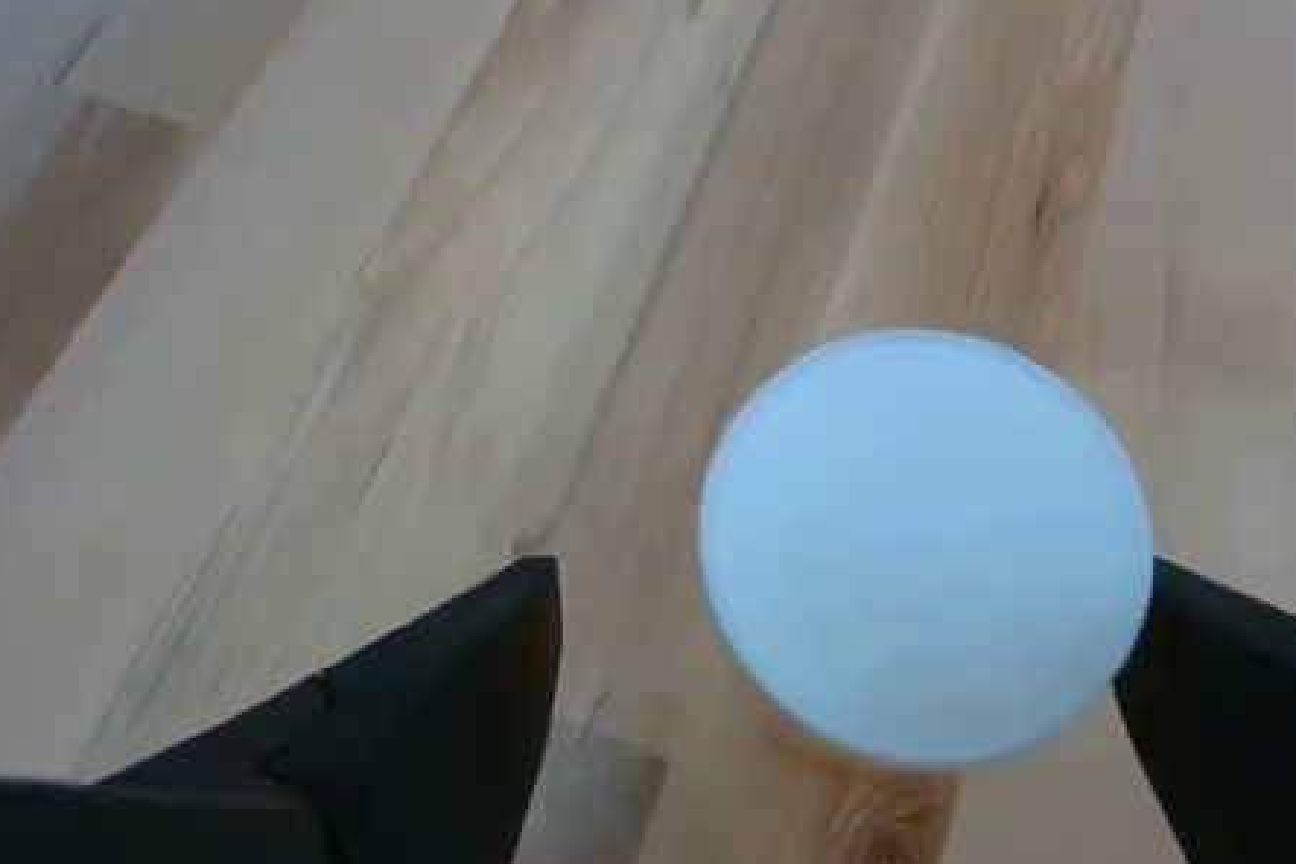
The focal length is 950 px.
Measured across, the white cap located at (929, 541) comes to 4.4 centimeters.
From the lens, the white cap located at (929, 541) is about 9.1 centimeters away.
